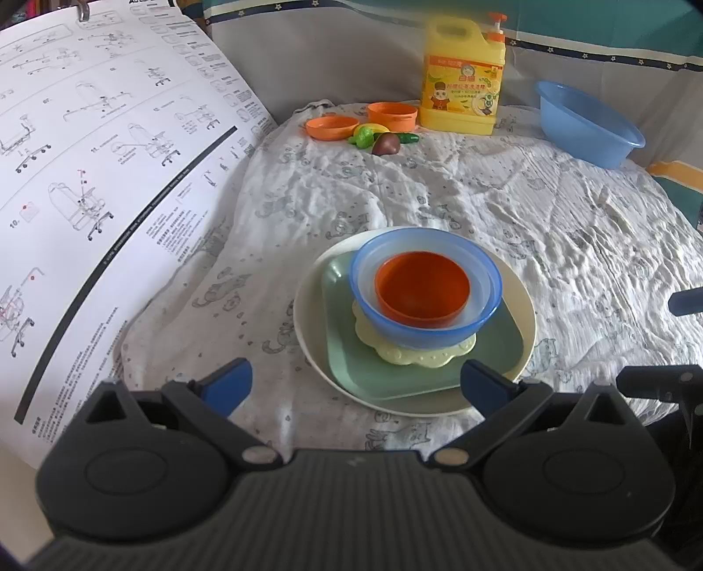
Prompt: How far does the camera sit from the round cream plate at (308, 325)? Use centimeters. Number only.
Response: 24

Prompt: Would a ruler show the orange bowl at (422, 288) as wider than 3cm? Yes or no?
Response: yes

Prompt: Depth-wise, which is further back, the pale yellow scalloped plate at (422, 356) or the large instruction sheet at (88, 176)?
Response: large instruction sheet

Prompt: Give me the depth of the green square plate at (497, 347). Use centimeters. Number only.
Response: 22

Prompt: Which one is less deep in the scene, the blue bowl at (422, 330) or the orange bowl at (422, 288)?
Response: blue bowl

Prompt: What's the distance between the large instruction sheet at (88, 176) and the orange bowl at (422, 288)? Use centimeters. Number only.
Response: 37

